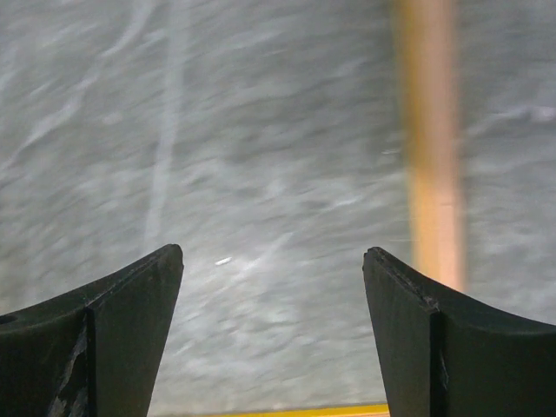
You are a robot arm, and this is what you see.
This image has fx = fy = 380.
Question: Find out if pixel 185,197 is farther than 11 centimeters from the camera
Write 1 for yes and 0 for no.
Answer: 1

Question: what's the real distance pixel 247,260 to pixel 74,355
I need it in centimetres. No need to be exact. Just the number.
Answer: 16

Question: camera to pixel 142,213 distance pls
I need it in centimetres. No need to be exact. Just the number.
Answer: 24

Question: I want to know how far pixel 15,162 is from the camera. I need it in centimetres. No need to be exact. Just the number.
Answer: 24

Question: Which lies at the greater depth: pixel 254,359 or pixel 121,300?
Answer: pixel 254,359

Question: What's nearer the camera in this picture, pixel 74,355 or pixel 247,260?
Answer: pixel 74,355

